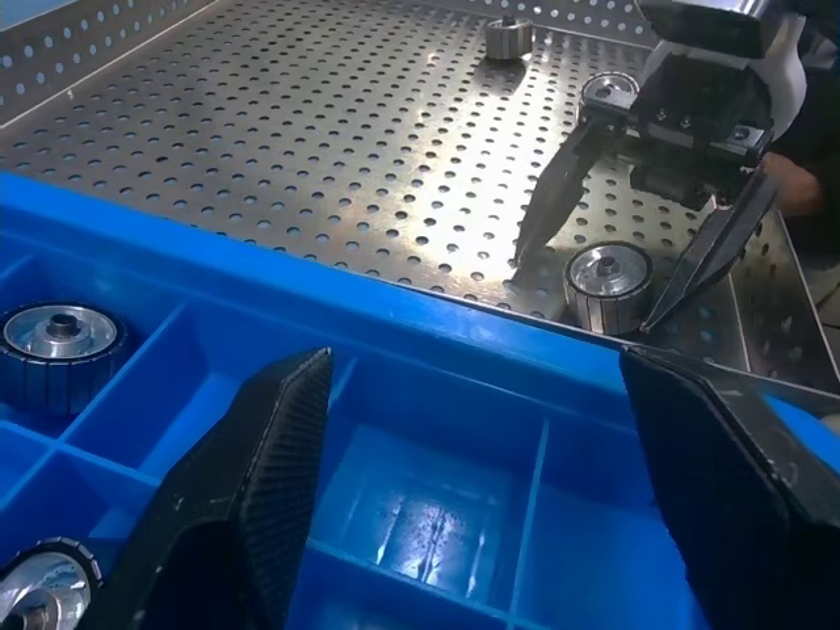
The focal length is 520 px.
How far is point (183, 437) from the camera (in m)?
0.161
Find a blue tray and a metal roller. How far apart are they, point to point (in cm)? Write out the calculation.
Blue tray: pixel (486, 498), depth: about 16.0 cm
Metal roller: pixel (608, 274), depth: about 21.9 cm
Gap in the image plane: about 9.6 cm
Depth gap = 21.9 - 16.0 = 5.9 cm
Straight-line distance = sqrt(gap in the image plane^2 + depth gap^2) = sqrt(9.6^2 + 5.9^2) = 11.3 cm
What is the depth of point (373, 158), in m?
0.313
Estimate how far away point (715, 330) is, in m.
0.229
